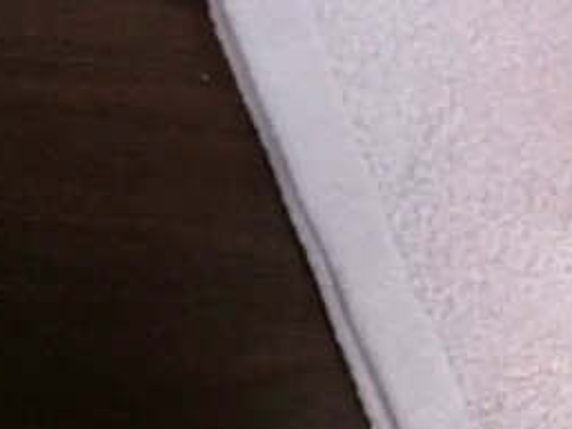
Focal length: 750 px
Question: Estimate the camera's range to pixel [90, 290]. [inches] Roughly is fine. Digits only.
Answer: 5

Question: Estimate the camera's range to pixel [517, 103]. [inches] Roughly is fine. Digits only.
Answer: 6

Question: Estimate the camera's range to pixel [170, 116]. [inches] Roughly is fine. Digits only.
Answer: 5

